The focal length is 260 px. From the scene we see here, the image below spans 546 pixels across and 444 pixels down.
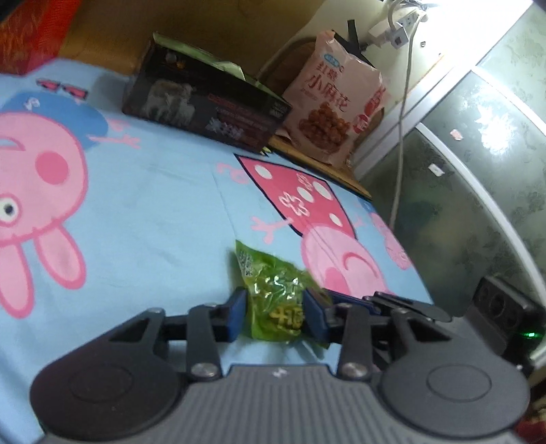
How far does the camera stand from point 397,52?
45.6 centimetres

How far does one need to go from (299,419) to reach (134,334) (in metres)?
0.07

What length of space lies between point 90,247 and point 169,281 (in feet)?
0.17

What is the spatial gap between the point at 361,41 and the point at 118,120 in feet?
1.62

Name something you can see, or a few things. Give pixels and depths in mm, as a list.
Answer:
- cartoon-print sheet [153,211]: 160 mm
- black box [204,102]: 244 mm

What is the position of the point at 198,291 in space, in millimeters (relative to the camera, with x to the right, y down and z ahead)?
(-48, 33, 145)

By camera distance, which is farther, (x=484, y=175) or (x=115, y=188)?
(x=484, y=175)

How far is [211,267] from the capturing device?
164mm

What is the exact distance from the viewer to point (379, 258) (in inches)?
14.99

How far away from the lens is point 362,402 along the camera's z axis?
49 millimetres

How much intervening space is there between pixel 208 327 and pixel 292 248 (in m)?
0.16

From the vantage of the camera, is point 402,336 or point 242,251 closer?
point 402,336

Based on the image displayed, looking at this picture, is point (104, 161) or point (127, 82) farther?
point (127, 82)

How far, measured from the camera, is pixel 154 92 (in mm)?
206

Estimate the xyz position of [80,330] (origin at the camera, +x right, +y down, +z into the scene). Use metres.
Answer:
(-0.091, 0.043, 0.085)

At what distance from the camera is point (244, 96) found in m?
0.26

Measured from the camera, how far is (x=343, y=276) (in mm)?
268

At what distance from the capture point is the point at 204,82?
8.87 inches
